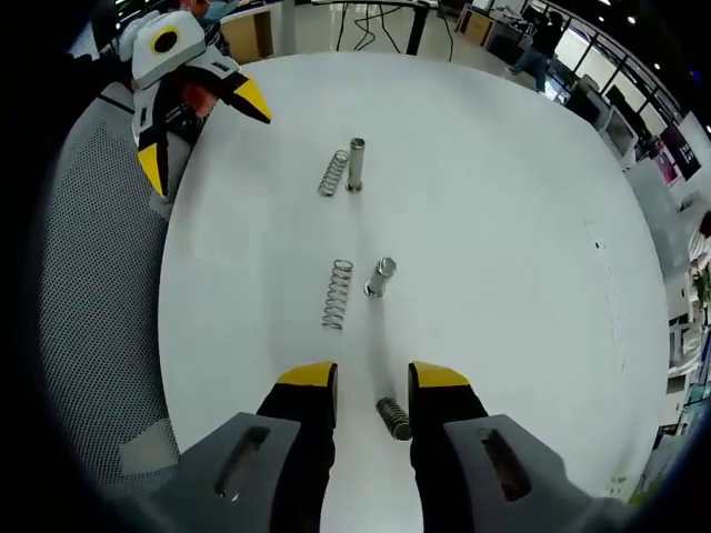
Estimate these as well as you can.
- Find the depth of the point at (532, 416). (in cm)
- 15.4 cm or so.
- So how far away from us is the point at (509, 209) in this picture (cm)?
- Estimated at 23.5 cm.
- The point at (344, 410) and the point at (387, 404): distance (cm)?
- 3.3 cm or so.
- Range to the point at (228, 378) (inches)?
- Depth: 6.0 in.
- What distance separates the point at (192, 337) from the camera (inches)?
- The depth is 6.2 in.
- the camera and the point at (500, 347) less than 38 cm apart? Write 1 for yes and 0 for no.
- 1
